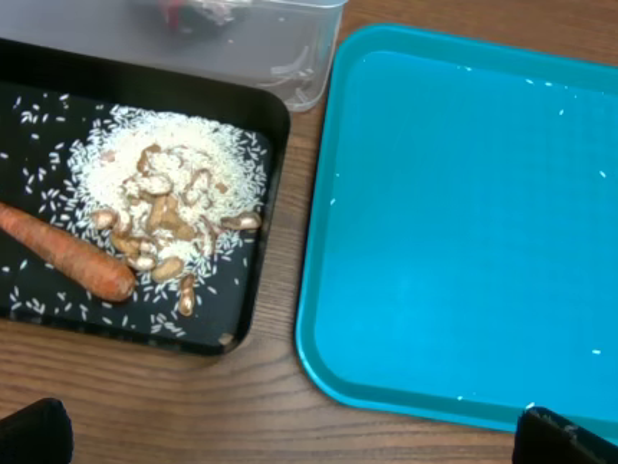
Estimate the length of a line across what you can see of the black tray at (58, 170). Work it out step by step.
True span ≈ 18.7 cm
Opposite edges: (29, 321), (81, 56)
Span in pixels = sqrt((81 - 29)^2 + (321 - 56)^2) = 270 px
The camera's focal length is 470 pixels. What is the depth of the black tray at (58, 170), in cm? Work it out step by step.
Distance = focal length * true span / span in pixels = 470 * 18.7 / 270 = 32.6 cm
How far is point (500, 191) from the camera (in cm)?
36.4
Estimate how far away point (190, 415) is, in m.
0.30
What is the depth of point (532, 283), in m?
0.35
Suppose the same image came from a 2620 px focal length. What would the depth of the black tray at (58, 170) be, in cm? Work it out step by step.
Distance = focal length * true span / span in pixels = 2620 * 18.7 / 270 = 181.5 cm
